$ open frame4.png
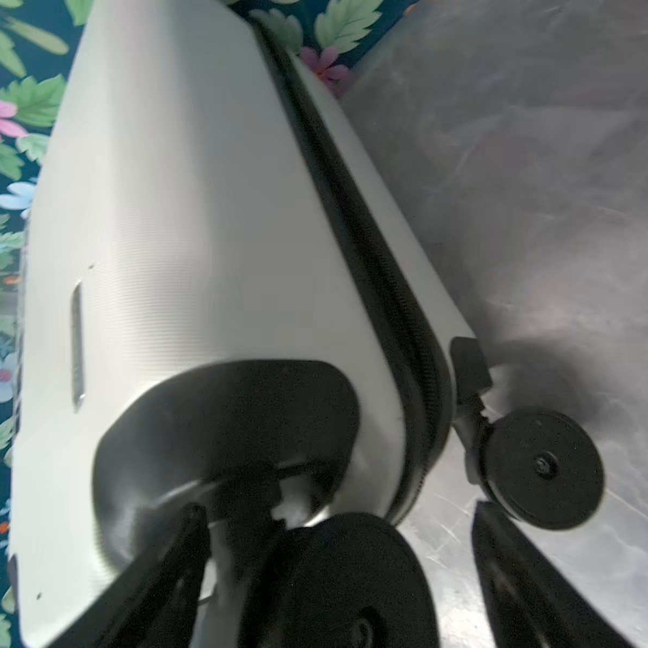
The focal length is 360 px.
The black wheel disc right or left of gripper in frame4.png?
Right.
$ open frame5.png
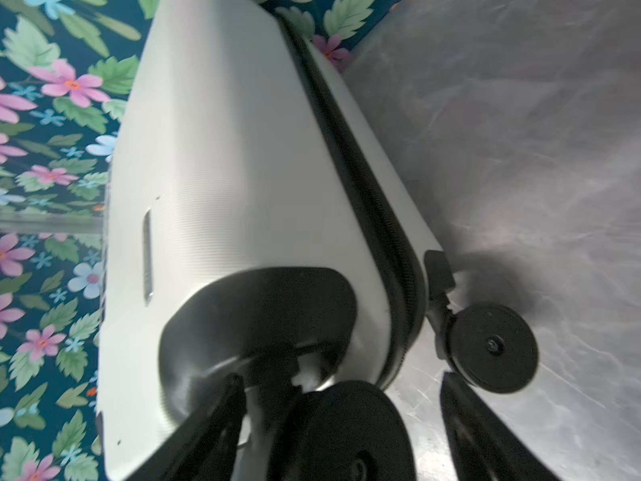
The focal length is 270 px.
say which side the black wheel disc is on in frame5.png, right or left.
Right.
